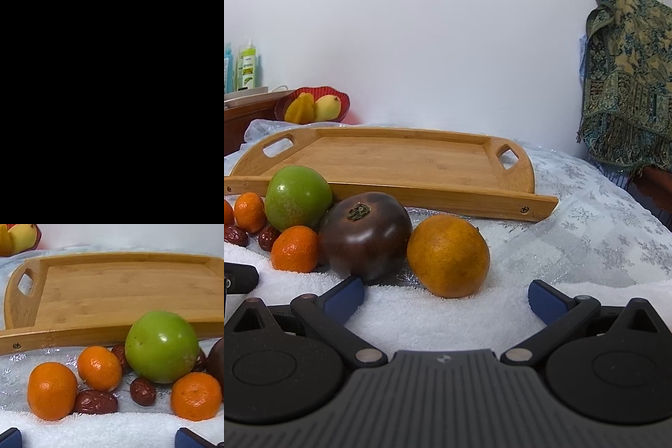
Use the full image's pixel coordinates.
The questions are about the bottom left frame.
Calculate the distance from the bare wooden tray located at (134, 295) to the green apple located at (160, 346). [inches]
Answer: ~5.9in
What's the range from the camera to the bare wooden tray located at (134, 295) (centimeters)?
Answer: ~30.0cm
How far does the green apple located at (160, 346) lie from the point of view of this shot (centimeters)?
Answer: ~17.2cm
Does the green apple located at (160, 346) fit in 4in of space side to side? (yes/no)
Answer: yes
